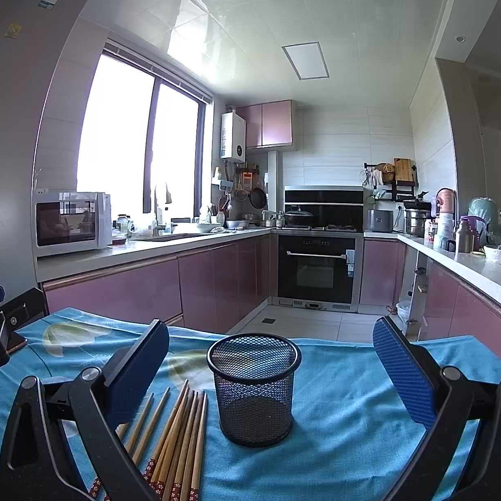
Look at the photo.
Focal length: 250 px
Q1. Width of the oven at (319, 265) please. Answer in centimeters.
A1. About 82.5 cm

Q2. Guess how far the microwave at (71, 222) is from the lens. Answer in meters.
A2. About 0.776 m

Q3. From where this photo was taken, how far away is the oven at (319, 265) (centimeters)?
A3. About 239.2 cm

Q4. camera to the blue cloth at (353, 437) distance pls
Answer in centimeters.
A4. About 20.2 cm

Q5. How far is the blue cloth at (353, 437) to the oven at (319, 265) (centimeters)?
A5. About 222.6 cm

